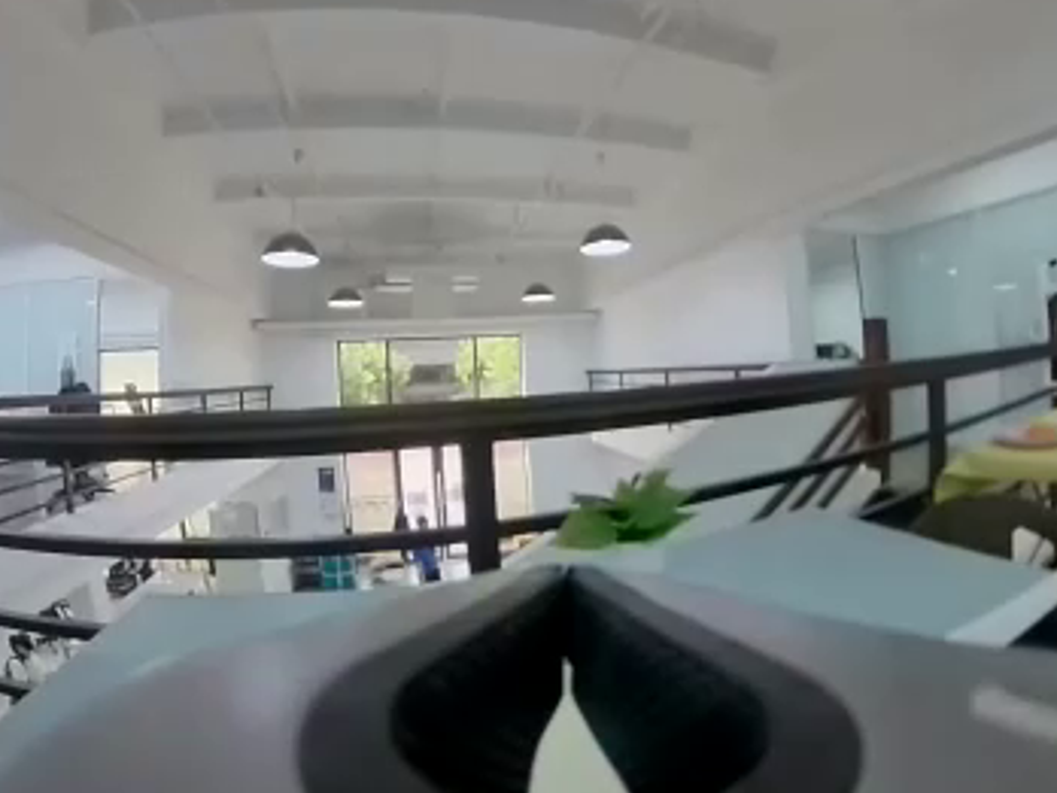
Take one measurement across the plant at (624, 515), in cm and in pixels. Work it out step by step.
True span ≈ 16.9 cm
Endpoints: (555, 541), (684, 494)
Apparent span = √((684 - 555)² + (541 - 494)²) = 137 px
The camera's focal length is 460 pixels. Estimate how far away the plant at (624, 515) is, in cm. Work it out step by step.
Distance from the camera = focal length · true span / apparent span = 460 · 16.9 / 137 = 56.7 cm
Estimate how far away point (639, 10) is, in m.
3.345
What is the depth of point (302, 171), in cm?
527.9
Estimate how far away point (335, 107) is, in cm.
421.6
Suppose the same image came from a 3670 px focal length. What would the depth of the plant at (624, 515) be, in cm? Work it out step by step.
Distance from the camera = focal length · true span / apparent span = 3670 · 16.9 / 137 = 452.7 cm
